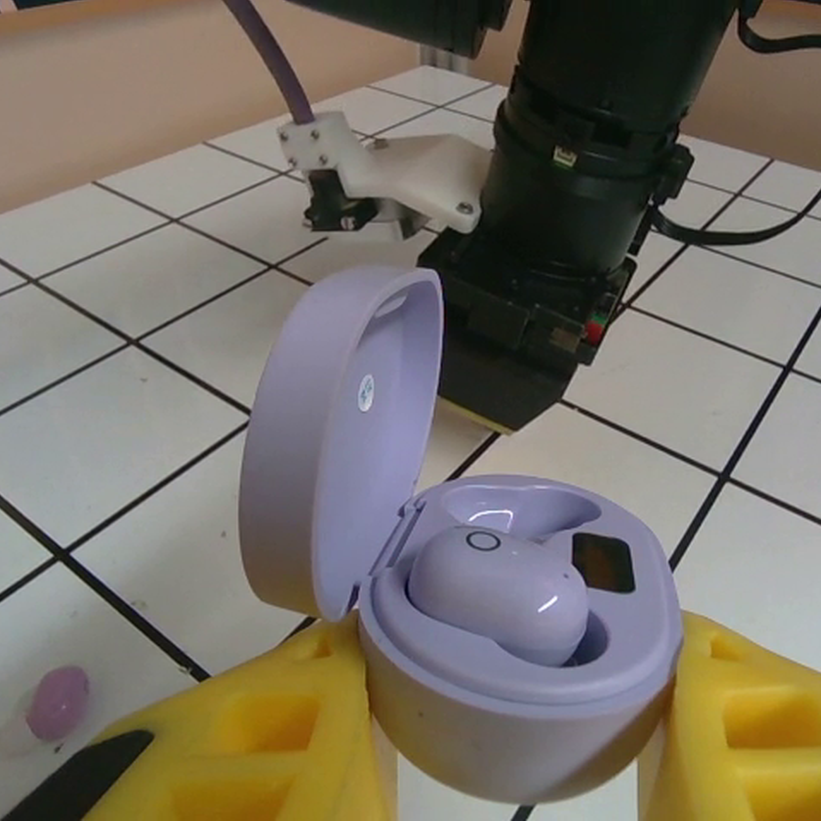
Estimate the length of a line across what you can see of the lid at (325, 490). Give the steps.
True span: about 3.9 cm
Endpoints: (300, 610), (373, 268)
Apparent span = sqrt((373 - 300)^2 + (610 - 268)^2) = 350 px
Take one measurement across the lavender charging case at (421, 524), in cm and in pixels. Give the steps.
True span: about 5.7 cm
Endpoints: (273, 349), (625, 765)
Apparent span = sqrt((625 - 273)^2 + (765 - 349)^2) = 545 px
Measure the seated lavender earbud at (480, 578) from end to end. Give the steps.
True span: about 2.0 cm
Endpoints: (422, 551), (584, 626)
Apparent span = sqrt((584 - 422)^2 + (626 - 551)^2) = 179 px
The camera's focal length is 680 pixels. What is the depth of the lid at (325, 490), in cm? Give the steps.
Distance = focal length * true span / apparent span = 680 * 3.9 / 350 = 7.6 cm
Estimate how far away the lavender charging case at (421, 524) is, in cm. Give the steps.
Distance = focal length * true span / apparent span = 680 * 5.7 / 545 = 7.1 cm
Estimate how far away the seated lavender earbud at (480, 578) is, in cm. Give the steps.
Distance = focal length * true span / apparent span = 680 * 2.0 / 179 = 7.6 cm
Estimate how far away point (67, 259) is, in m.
0.427
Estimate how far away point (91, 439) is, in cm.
31.3
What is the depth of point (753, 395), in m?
0.357
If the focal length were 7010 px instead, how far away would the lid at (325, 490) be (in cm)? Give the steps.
Distance = focal length * true span / apparent span = 7010 * 3.9 / 350 = 78.1 cm
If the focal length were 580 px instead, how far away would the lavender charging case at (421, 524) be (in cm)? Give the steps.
Distance = focal length * true span / apparent span = 580 * 5.7 / 545 = 6.1 cm
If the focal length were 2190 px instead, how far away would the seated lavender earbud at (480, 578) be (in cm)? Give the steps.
Distance = focal length * true span / apparent span = 2190 * 2.0 / 179 = 24.5 cm
